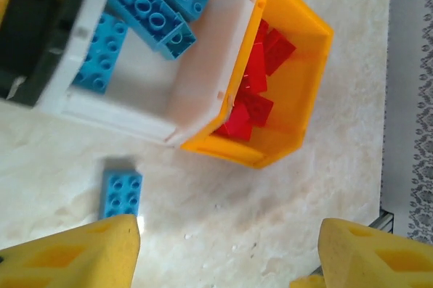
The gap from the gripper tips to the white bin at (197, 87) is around 186 mm.
